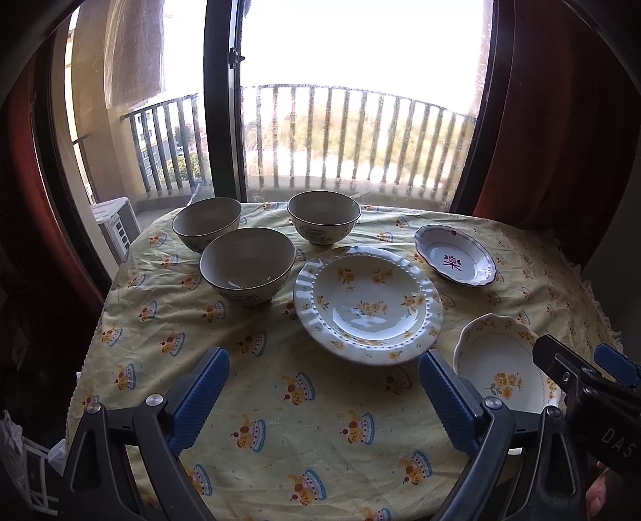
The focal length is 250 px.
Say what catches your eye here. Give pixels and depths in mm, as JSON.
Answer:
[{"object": "blue-rimmed dish", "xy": [455, 255], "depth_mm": 446}, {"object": "yellow patterned cloth", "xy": [281, 421], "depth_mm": 229}, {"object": "beaded yellow-flower plate", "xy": [367, 305], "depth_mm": 346}, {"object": "scalloped flower plate", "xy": [501, 369], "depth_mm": 276}]

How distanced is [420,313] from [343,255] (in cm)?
14.5

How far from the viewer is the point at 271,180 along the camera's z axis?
2.320ft

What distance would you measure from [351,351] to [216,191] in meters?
0.602

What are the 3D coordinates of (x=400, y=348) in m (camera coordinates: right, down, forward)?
(0.088, 0.078, 0.265)

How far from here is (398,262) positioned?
375mm

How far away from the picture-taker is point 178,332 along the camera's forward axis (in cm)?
28.9

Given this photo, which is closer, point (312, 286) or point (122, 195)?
point (312, 286)

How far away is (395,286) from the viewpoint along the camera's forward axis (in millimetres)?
366

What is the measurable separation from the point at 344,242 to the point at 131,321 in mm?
395

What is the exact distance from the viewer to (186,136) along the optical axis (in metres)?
1.651

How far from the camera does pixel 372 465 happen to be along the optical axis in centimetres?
19.8

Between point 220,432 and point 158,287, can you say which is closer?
point 220,432

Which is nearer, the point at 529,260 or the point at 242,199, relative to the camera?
the point at 529,260

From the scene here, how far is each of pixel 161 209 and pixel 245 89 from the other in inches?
78.04

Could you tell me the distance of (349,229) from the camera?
1.306 ft

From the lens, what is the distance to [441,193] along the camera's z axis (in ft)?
2.442

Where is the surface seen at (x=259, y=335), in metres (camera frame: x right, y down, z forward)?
(-0.081, 0.070, 0.301)
